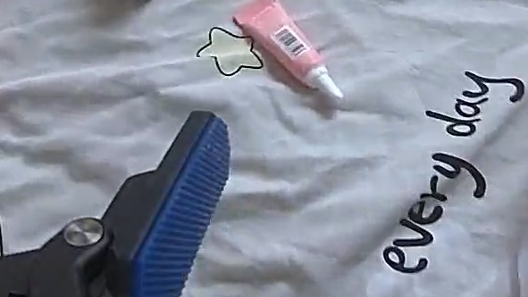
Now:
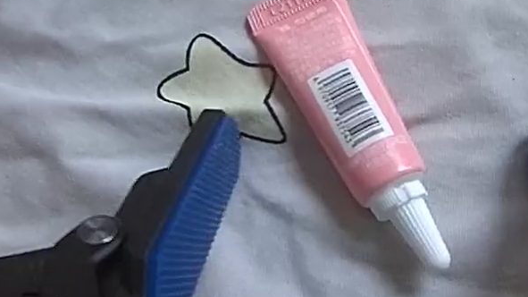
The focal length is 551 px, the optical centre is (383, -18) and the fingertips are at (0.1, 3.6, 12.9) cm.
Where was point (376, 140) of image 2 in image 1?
[304, 52]
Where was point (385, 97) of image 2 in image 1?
[304, 38]
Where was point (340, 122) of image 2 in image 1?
[287, 48]
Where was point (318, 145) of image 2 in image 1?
[278, 64]
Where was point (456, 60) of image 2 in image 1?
[332, 19]
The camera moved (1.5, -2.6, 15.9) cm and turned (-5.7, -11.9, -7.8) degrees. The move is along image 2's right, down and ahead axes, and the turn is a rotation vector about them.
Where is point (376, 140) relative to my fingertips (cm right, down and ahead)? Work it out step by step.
Same point in image 1: (304, 52)
Lens distortion: small
With the camera's turn undone = (304, 52) rotated by (5.7, 11.9, 7.8) degrees = (414, -7)
Parallax in y = -7 - 140 = -147 px
Pixels from centre = -7 - (-18) = 11 px
Depth = (focal length * move down - pixels from centre * move ahead) / parallax = (551 * (-2.6) - 11 * 15.9) / (-147) = (-1432.6 - 174.9) / (-147) = -1607.5 / (-147) = 10.9 cm
Right of the camera = (x - centre x) * depth / focal length = (376 - 383) * 10.9 / 551 = -0.1 cm
Down from the camera = (y - centre y) * depth / focal length = (140 - (-18)) * 10.9 / 551 = 3.1 cm
From the fingertips = (right, down, depth) - fingertips = (-0.1, 3.1, 10.9) - (0.1, 3.6, 12.9) = (-0.2, -0.5, -2.0) cm
Would closing now pinch that exact spot? yes
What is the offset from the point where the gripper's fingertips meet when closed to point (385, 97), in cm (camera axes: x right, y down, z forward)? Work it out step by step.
Same point in image 1: (304, 38)
Lens distortion: small
With the camera's turn undone = (304, 38) rotated by (5.7, 11.9, 7.8) degrees = (416, -21)
Parallax in y = -21 - 97 = -118 px
Pixels from centre = -21 - (-18) = -3 px
Depth = (focal length * move down - pixels from centre * move ahead) / parallax = (551 * (-2.6) - (-3) * 15.9) / (-118) = (-1432.6 - (-47.7)) / (-118) = -1384.9 / (-118) = 11.7 cm
Right of the camera = (x - centre x) * depth / focal length = (385 - 383) * 11.7 / 551 = 0.0 cm
Down from the camera = (y - centre y) * depth / focal length = (97 - (-18)) * 11.7 / 551 = 2.4 cm
From the fingertips = (right, down, depth) - fingertips = (0.0, 2.4, 11.7) - (0.1, 3.6, 12.9) = (-0.1, -1.2, -1.2) cm
Would closing now pinch that exact spot? maybe
